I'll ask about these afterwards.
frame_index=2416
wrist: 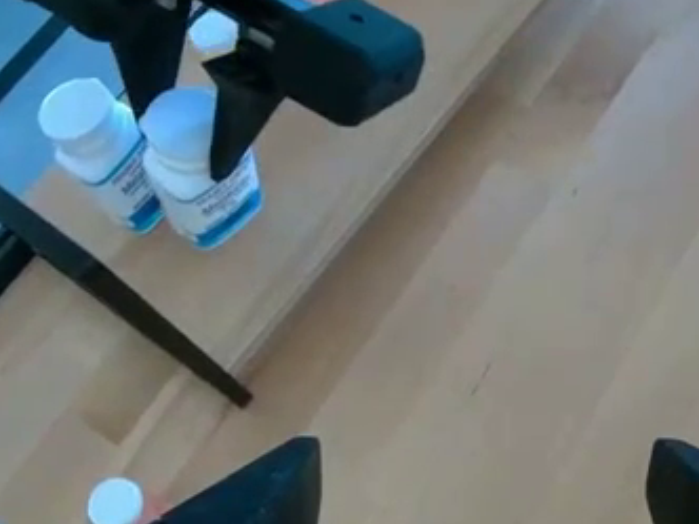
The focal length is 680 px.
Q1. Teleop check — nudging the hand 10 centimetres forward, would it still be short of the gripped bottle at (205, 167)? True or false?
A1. true

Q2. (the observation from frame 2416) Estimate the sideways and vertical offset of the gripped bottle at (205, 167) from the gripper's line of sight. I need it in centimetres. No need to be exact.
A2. left by 12 centimetres, then up by 3 centimetres

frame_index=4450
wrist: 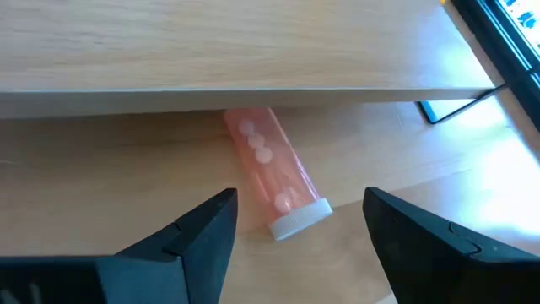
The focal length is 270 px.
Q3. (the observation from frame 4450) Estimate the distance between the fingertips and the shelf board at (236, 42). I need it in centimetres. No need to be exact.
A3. 7 centimetres

